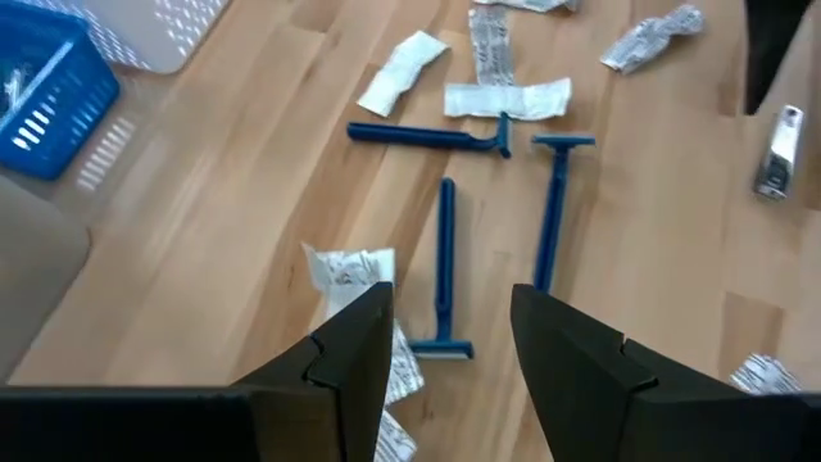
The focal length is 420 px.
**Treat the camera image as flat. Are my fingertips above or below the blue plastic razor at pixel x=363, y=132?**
below

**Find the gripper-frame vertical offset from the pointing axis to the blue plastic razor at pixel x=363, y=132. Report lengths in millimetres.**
up 23 millimeters

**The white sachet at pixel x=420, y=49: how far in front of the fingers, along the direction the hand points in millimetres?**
about 251 millimeters

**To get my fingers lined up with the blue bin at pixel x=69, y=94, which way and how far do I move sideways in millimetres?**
left 250 millimeters

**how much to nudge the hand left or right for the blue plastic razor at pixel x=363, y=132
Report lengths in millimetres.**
left 45 millimeters

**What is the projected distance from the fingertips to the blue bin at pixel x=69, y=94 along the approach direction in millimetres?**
about 204 millimeters

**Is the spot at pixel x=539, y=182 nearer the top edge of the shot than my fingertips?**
yes

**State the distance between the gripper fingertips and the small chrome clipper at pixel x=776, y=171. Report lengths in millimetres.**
about 269 millimeters

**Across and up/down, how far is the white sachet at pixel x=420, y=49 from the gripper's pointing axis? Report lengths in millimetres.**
left 5 millimeters, then up 80 millimeters

